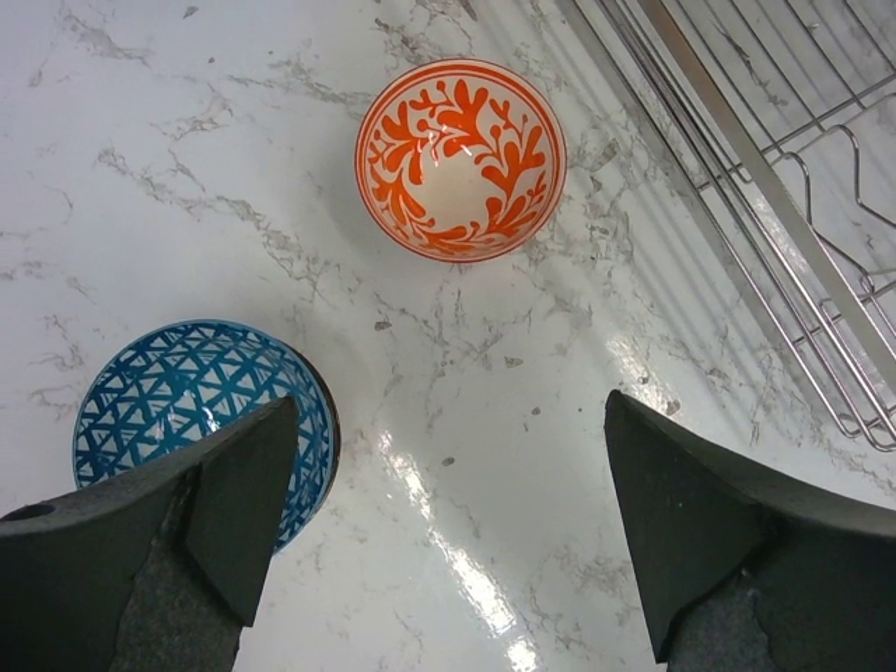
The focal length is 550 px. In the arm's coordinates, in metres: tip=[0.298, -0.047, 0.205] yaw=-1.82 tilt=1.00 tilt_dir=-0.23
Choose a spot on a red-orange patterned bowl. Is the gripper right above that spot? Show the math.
Red-orange patterned bowl: pixel (462, 150)
Going straight down, the gripper lands at: (464, 405)
Offset right in the image ≈ -0.001 m
Offset up in the image ≈ 0.157 m
Image right, in the arm's axes = (cos(yaw), sin(yaw)) = (cos(-1.82), sin(-1.82)) = (-0.247, -0.969)
Image up, in the arm's axes = (-sin(yaw), cos(yaw)) = (0.969, -0.247)
Move = offset right * image right + offset up * image up = -0.001 * (-0.247, -0.969) + 0.157 * (0.969, -0.247) = (0.152, -0.038) m
Goal = tip + move = (0.298, -0.047) + (0.152, -0.038) = (0.450, -0.085) m
Length of the move = sqrt(0.152^2 + (-0.038)^2) = 0.157 m
Lined up (within 0.02 m)? 0.157 >= 0.02, so no
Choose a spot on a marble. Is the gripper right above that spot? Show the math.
Marble: pixel (178, 133)
Going straight down, the gripper lands at: (464, 405)
Offset right in the image ≈ -0.187 m
Offset up in the image ≈ 0.176 m
Image right, in the arm's axes = (cos(yaw), sin(yaw)) = (cos(-1.82), sin(-1.82)) = (-0.247, -0.969)
Image up, in the arm's axes = (-sin(yaw), cos(yaw)) = (0.969, -0.247)
Move = offset right * image right + offset up * image up = -0.187 * (-0.247, -0.969) + 0.176 * (0.969, -0.247) = (0.217, 0.138) m
Goal = tip + move = (0.298, -0.047) + (0.217, 0.138) = (0.515, 0.091) m
Length of the move = sqrt(0.217^2 + 0.138^2) = 0.257 m
Lined up (within 0.02 m)? 0.257 >= 0.02, so no
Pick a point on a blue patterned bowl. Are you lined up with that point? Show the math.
Blue patterned bowl: pixel (191, 377)
Going straight down, the gripper lands at: (464, 405)
Offset right in the image ≈ -0.143 m
Offset up in the image ≈ 0.014 m
Image right, in the arm's axes = (cos(yaw), sin(yaw)) = (cos(-1.82), sin(-1.82)) = (-0.247, -0.969)
Image up, in the arm's axes = (-sin(yaw), cos(yaw)) = (0.969, -0.247)
Move = offset right * image right + offset up * image up = -0.143 * (-0.247, -0.969) + 0.014 * (0.969, -0.247) = (0.049, 0.135) m
Goal = tip + move = (0.298, -0.047) + (0.049, 0.135) = (0.347, 0.088) m
Length of the move = sqrt(0.049^2 + 0.135^2) = 0.144 m
Lined up (within 0.02 m)? 0.144 >= 0.02, so no
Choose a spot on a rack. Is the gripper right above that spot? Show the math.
Rack: pixel (773, 91)
Going straight down, the gripper lands at: (464, 405)
Offset right in the image ≈ 0.206 m
Offset up in the image ≈ 0.206 m
Image right, in the arm's axes = (cos(yaw), sin(yaw)) = (cos(-1.82), sin(-1.82)) = (-0.247, -0.969)
Image up, in the arm's axes = (-sin(yaw), cos(yaw)) = (0.969, -0.247)
Move = offset right * image right + offset up * image up = 0.206 * (-0.247, -0.969) + 0.206 * (0.969, -0.247) = (0.149, -0.250) m
Goal = tip + move = (0.298, -0.047) + (0.149, -0.250) = (0.447, -0.297) m
Length of the move = sqrt(0.149^2 + (-0.250)^2) = 0.291 m
Lined up (within 0.02 m)? 0.291 >= 0.02, so no
